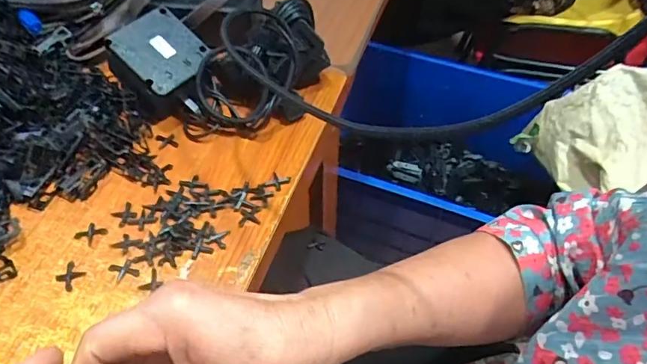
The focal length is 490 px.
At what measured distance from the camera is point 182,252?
0.373m

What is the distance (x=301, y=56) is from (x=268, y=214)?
162 millimetres

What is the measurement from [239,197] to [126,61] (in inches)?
6.57

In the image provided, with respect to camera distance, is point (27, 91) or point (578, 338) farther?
point (27, 91)

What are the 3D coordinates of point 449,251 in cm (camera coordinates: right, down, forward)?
(8.4, 4.7, 32.8)

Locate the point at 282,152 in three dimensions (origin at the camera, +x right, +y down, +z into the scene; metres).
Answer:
(-0.038, -0.027, 0.454)

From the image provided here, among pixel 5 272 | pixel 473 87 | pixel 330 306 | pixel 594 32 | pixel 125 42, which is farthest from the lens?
pixel 473 87

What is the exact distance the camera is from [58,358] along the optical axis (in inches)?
8.15

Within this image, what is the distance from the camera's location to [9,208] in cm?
40.1

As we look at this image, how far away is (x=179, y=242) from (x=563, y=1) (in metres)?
0.987

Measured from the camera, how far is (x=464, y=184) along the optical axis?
1027 mm

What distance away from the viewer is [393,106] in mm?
1171

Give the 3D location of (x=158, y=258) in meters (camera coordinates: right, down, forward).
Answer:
(-0.125, 0.059, 0.368)

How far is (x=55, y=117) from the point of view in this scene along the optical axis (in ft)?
1.481

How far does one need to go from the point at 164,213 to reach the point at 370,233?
609 mm

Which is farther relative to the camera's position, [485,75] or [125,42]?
[485,75]

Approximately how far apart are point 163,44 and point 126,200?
154 millimetres

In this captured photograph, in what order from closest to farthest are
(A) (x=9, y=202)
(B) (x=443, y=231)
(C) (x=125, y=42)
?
(A) (x=9, y=202) < (C) (x=125, y=42) < (B) (x=443, y=231)

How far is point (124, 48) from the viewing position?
449 mm

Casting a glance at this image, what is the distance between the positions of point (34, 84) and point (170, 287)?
13.16 inches

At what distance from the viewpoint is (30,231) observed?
15.28 inches

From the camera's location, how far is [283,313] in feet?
0.825
